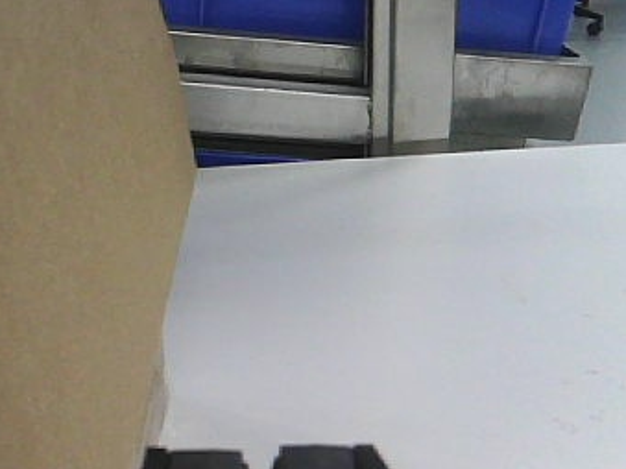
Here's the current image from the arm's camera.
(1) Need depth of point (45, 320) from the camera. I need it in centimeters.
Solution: Around 17.6 centimeters
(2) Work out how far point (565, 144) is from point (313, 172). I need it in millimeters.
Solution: Around 261 millimeters
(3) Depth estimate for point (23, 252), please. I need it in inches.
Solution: Around 6.6 inches
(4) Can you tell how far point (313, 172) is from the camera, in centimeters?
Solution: Around 72.3 centimeters
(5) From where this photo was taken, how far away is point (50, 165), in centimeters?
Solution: Around 19.1 centimeters
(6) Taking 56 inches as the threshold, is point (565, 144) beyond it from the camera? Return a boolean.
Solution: False
